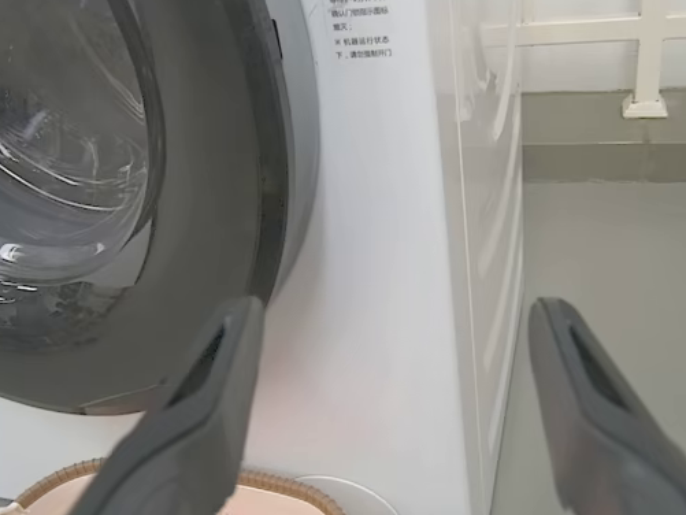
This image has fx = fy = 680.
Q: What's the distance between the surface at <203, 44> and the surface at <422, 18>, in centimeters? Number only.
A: 10.7
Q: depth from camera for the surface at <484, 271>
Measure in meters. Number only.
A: 0.537
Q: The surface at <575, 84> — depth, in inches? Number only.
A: 52.0
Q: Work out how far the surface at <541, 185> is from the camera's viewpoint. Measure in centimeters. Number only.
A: 123.9
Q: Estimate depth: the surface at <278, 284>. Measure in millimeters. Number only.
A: 397
